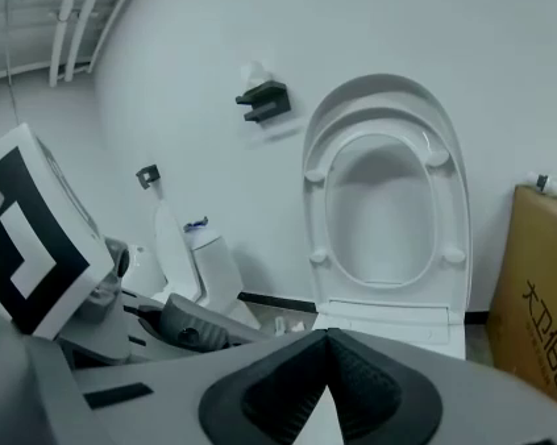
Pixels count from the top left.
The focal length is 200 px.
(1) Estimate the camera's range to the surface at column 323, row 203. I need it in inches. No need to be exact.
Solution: 17
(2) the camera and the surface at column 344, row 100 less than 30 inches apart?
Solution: yes
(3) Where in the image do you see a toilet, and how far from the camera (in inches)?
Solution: column 385, row 213, 16 inches
